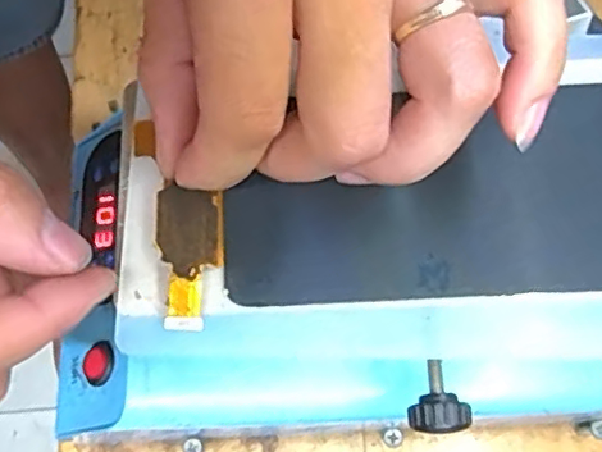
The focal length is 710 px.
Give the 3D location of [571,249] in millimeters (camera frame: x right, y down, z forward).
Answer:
(81, 7, 211)

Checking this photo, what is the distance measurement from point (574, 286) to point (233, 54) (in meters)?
0.118

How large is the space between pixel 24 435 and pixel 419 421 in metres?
0.946

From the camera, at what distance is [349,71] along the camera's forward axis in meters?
0.166

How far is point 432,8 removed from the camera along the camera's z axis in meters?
0.170

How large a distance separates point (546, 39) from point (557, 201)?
6.1 centimetres

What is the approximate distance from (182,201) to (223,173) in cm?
3.1

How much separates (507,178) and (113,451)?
214mm

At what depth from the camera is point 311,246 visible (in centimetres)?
21.3

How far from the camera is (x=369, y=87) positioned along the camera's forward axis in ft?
0.555

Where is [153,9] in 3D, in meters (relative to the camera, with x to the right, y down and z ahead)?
(-0.041, -0.060, 0.199)

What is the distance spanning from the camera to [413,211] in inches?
8.48

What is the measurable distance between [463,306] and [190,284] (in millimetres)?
79

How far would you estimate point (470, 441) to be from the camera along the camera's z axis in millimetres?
318

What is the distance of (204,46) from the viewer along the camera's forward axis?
0.168 metres

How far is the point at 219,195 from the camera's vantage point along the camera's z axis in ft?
0.711

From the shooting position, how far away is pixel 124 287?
8.24 inches

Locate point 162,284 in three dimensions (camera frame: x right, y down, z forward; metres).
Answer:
(-0.041, 0.017, 0.210)
